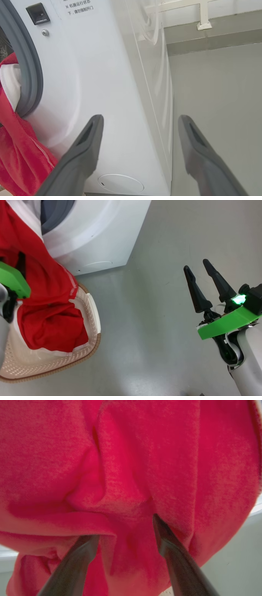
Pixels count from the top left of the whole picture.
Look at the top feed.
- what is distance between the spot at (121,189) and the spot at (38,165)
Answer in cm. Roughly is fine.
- The distance is about 20 cm.
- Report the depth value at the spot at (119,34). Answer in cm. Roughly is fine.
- Depth: 19 cm.
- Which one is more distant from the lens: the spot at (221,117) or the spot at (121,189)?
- The spot at (221,117) lies farther out.
